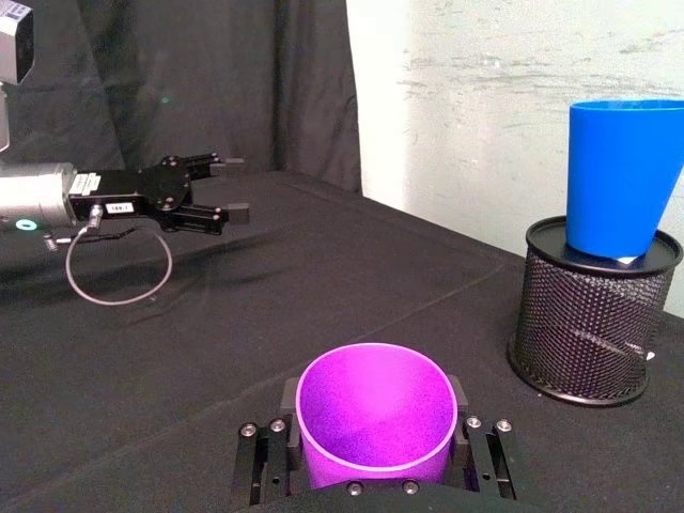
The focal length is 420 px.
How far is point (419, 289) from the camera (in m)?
0.416
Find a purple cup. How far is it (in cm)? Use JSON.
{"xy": [376, 403], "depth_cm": 16.7}
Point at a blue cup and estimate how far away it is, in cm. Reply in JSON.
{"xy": [625, 162], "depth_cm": 21.3}
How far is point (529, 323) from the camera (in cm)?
27.8
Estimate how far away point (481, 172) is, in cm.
83.2
